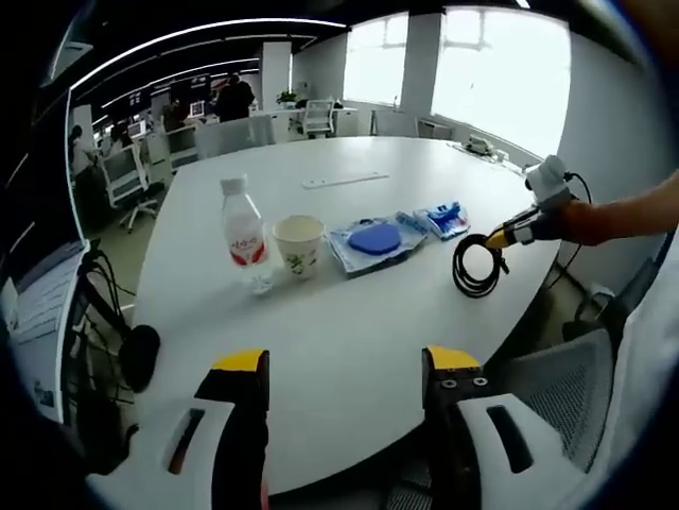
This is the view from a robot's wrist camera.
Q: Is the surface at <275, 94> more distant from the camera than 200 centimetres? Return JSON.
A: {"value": true}
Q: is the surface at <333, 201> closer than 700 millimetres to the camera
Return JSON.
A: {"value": true}
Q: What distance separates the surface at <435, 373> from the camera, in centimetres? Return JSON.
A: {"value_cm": 8.2}
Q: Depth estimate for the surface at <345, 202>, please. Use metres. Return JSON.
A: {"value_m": 0.543}
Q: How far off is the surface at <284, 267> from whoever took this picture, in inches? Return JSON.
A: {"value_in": 14.2}
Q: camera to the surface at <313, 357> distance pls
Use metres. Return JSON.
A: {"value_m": 0.247}
